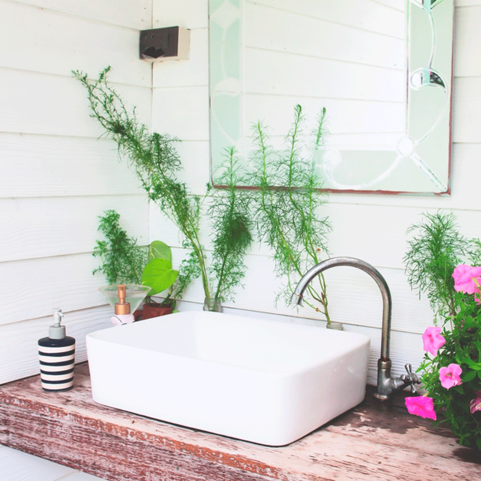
how far away is the black and white striped soap dispenser at x=57, y=356 from the camera in this shot
Give it in feet. Just the number. 6.5
camera to the white ceramic basin at x=229, y=372 distance pls
Give it in feet. Just the number. 5.8
what depth is the green leafy plant at x=163, y=184 at
Give it in feet. Just the number. 7.6
For this image, determine the depth of the black electrical outlet box at x=164, y=43. Give it in feet. Just the number. 7.5
Which is closer to where the photo was taken from, the surface at x=478, y=119 or the terracotta pot at x=151, y=311? surface at x=478, y=119
Camera-to-surface at x=150, y=98 range in feet? Just the number. 7.7
